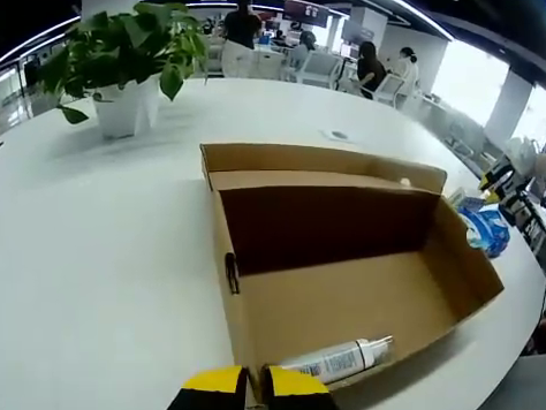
[request] Less than 0.09 metres between the lens and the white table at column 51, row 289?
[reply] nope
[request] Less than 0.13 metres between the lens and the open shoe box at column 338, row 260?
[reply] nope
[request] Less than 0.33 metres between the lens and pixel column 306, row 313?
[reply] yep
[request] Less than 0.09 metres between the lens and the spray bottle at column 335, row 359?
[reply] nope
[request] Less than 0.4 metres between the lens and pixel column 222, row 326?
[reply] yep
